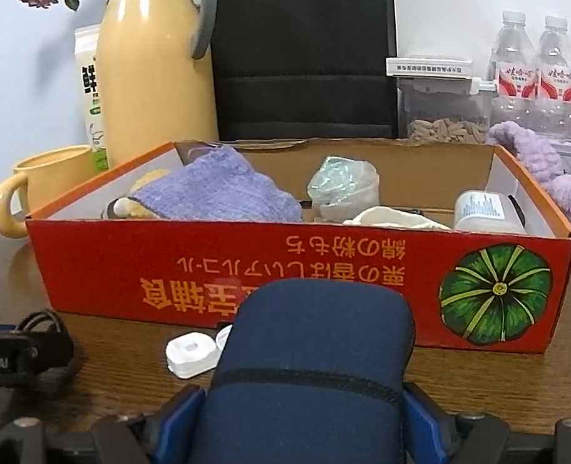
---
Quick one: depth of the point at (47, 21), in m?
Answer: 0.775
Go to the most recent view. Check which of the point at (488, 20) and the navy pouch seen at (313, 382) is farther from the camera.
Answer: point at (488, 20)
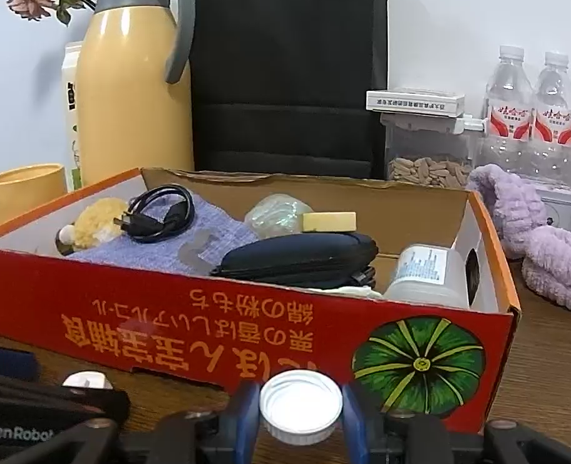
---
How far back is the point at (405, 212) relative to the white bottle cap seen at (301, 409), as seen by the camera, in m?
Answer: 0.282
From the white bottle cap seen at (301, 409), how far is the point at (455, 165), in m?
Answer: 0.438
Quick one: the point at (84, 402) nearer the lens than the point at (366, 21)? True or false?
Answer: True.
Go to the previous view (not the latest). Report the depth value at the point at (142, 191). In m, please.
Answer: 0.259
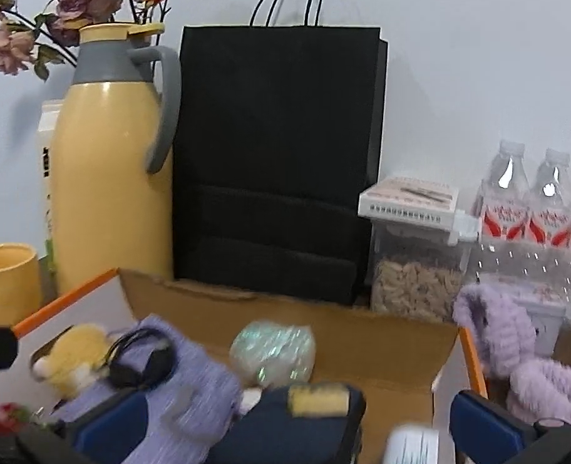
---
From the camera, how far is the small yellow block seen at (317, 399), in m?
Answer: 0.241
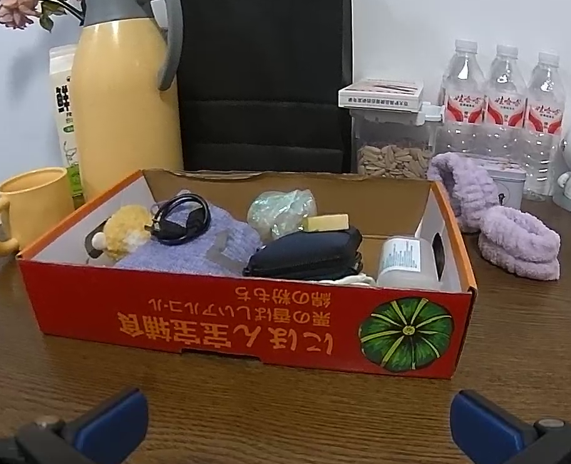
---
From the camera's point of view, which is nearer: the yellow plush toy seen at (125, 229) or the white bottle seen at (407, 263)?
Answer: white bottle
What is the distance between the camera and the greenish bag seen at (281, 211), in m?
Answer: 0.437
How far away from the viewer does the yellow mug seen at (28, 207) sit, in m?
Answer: 0.475
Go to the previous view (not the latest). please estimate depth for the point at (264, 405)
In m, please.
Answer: 0.264
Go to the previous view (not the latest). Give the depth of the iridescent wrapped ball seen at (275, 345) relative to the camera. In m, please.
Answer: 0.343
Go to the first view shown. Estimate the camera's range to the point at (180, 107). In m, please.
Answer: 0.496
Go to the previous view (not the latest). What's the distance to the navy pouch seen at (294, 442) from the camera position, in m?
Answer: 0.209
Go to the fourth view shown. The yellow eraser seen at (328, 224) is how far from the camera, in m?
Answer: 0.342
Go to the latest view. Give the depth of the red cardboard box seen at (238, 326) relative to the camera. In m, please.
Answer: 0.298
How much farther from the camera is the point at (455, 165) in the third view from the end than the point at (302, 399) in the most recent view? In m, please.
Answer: 0.216
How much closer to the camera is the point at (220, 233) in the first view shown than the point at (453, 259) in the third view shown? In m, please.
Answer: 0.243
